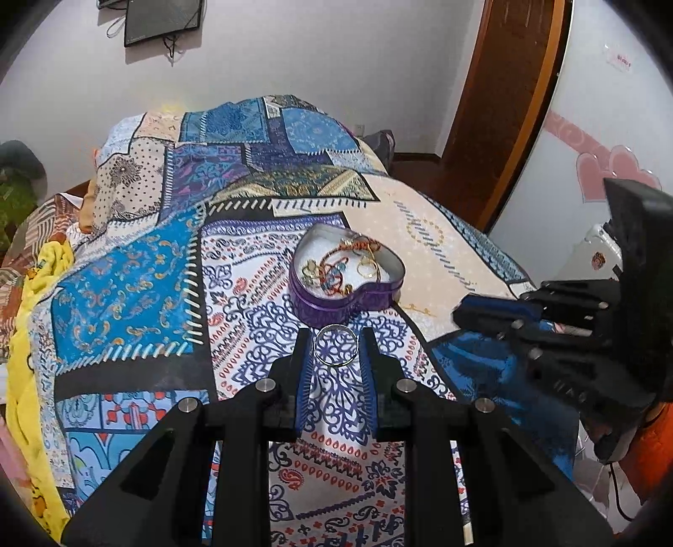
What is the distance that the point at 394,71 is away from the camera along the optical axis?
4.360 feet

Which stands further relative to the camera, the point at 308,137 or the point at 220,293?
the point at 308,137

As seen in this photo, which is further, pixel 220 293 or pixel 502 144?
pixel 502 144

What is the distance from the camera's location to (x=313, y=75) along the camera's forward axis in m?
1.185

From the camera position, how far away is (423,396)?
0.072 m

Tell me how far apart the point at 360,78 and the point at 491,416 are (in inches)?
69.92

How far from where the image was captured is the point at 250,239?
10.11 inches

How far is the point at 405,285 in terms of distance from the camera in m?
0.254

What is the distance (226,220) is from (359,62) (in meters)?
1.579

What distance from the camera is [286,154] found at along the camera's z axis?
0.601m

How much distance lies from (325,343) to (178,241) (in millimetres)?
204

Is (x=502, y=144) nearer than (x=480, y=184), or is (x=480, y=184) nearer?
(x=502, y=144)

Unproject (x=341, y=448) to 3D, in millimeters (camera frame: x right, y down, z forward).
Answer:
(3, 114, 138)

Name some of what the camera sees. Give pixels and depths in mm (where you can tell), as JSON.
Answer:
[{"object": "purple heart-shaped tin", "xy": [349, 290]}, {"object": "wooden door", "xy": [501, 105], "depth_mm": 1265}, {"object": "yellow blanket", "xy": [25, 337]}, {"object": "large silver ring", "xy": [335, 346]}, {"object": "patchwork bedspread", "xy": [139, 290], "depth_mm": 198}]

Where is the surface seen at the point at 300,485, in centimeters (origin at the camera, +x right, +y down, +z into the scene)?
(-2.3, 13.1, 11.7)

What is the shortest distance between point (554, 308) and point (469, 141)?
2.056 metres

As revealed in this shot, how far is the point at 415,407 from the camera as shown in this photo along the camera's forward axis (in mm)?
68

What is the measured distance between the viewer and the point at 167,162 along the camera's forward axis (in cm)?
46.0
